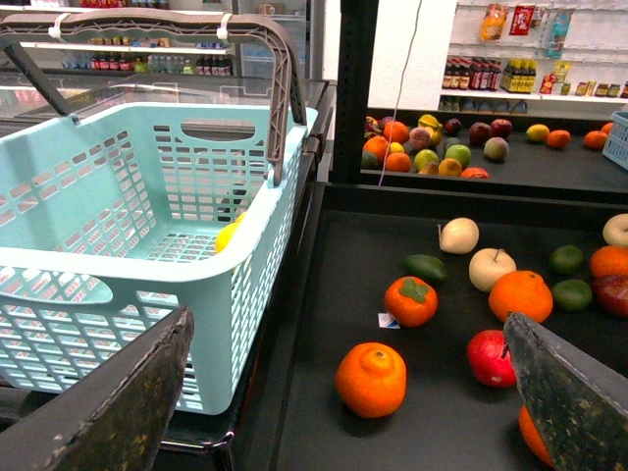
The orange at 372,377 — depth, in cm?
48 cm.
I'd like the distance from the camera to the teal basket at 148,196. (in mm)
573 mm.
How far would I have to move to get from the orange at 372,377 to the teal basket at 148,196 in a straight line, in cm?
40 cm.
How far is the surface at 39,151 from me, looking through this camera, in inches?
15 in.
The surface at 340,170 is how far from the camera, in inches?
39 in.
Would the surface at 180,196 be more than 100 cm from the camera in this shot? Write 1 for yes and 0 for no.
0
